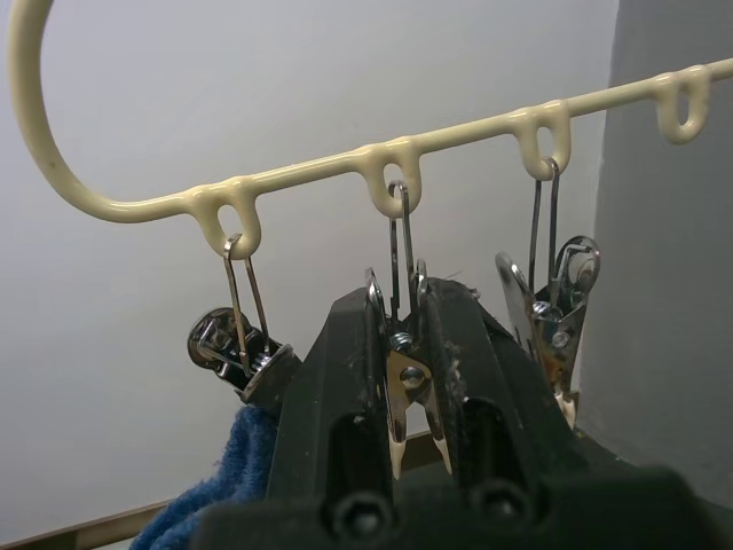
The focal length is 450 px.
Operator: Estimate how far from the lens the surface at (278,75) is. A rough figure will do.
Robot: 696 mm
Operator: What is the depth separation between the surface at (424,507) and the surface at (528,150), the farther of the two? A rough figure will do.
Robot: 110 mm
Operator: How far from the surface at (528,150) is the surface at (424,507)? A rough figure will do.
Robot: 140 mm
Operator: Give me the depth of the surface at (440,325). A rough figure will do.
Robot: 79 mm
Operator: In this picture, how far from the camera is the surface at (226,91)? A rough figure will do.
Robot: 690 mm
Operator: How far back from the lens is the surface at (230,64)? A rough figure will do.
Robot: 682 mm
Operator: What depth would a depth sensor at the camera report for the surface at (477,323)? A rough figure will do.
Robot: 79 mm
